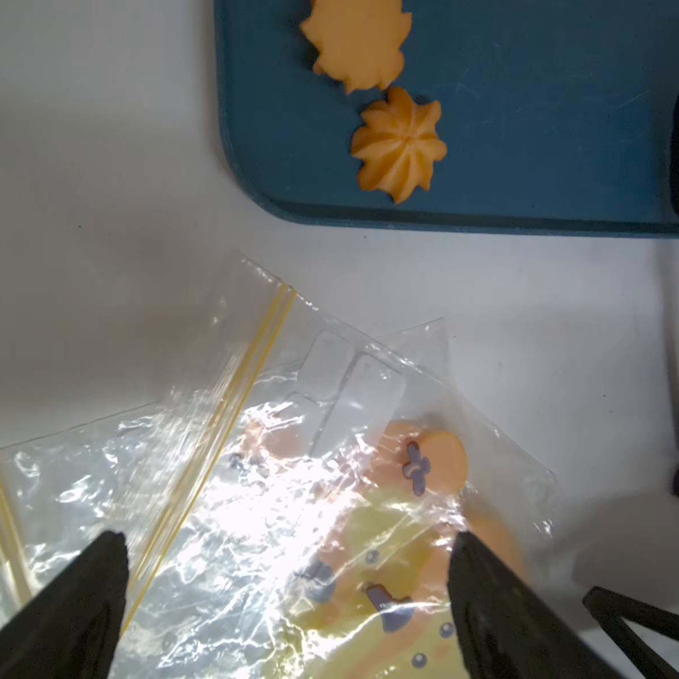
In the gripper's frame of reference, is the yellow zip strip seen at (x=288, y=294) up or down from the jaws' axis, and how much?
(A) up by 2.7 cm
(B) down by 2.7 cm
(A)
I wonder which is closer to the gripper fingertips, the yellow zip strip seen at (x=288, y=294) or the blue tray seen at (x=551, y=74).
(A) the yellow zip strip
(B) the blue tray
(A)
